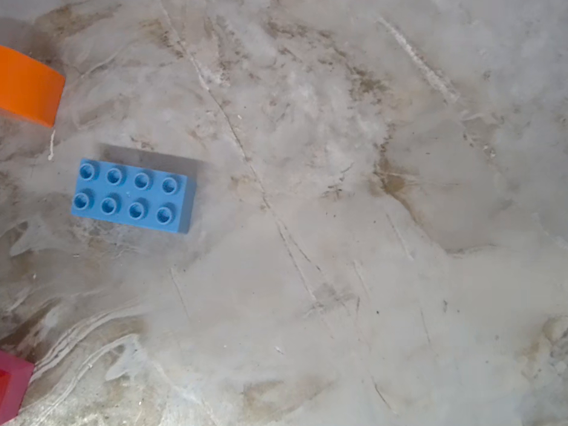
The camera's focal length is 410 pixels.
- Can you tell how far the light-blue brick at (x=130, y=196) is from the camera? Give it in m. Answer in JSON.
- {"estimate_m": 0.236}
